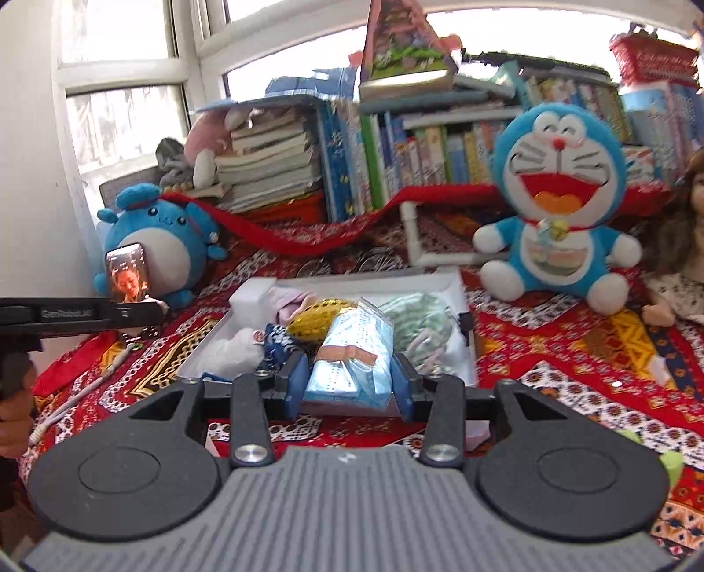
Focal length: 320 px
The direct distance between the blue tissue pack at x=352, y=357 and the spot at pixel x=286, y=276 works out to 458 mm.
The camera sees the blue tissue pack at x=352, y=357 at a depth of 130 mm.
As the crow flies, the spot at pixel x=119, y=45 to the spot at pixel x=267, y=37 is 383 mm.
In the comparison between the spot at pixel x=286, y=276 and the spot at pixel x=444, y=292, the closer to the camera is the spot at pixel x=444, y=292.
Judging by eye, the spot at pixel x=528, y=182 is 315 mm from the camera.
distance from the spot at pixel x=201, y=105 to the spot at pixel x=528, y=182 is roughly 826 mm
Looking through the camera, the spot at pixel x=119, y=45 is about 481 mm away.
In the real scene, the spot at pixel x=599, y=319 and the spot at pixel x=444, y=292 are separated by 209 mm, point to point.
